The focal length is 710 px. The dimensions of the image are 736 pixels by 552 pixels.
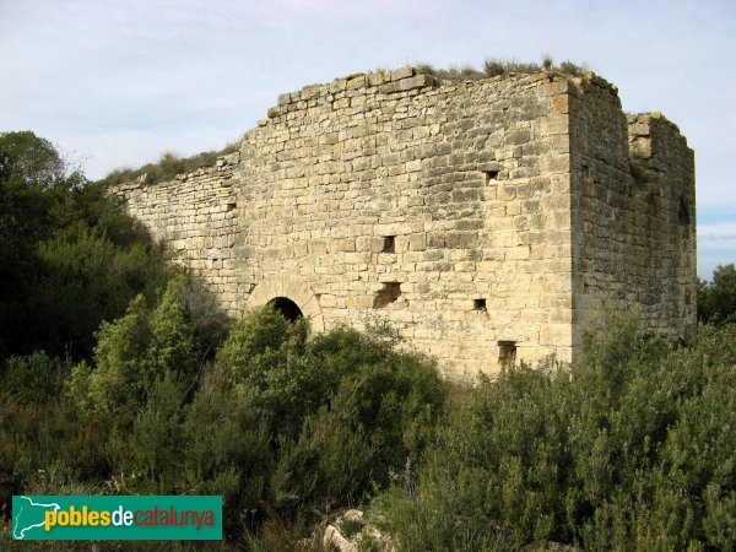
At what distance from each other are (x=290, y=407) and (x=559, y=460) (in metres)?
2.85

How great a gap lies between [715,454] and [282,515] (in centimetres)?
349

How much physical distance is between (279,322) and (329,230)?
6.41 feet

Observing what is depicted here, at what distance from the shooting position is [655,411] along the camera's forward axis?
559cm

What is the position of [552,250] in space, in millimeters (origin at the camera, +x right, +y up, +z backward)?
(1976, 269, -7582)

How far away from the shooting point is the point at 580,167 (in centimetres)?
778

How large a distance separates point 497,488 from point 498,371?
266 cm

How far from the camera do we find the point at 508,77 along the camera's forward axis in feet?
26.7

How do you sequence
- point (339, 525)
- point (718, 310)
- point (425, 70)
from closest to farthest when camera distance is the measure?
point (339, 525) < point (425, 70) < point (718, 310)

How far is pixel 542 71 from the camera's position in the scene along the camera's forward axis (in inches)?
327

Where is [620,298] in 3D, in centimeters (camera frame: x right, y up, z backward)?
(299, -27, -841)

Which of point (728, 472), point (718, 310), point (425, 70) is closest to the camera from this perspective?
point (728, 472)

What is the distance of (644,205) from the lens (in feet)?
29.8

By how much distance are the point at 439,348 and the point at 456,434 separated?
234 centimetres

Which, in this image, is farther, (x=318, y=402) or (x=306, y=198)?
(x=306, y=198)

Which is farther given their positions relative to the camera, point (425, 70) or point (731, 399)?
point (425, 70)

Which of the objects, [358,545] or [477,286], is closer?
[358,545]

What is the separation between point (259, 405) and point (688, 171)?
726cm

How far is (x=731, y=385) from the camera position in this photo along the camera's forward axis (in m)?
6.27

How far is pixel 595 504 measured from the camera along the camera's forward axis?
5.19 meters

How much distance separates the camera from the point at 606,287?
8125 millimetres

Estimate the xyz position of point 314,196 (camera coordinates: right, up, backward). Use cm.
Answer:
(-75, 111, -992)

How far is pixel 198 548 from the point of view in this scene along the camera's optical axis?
5.41 m
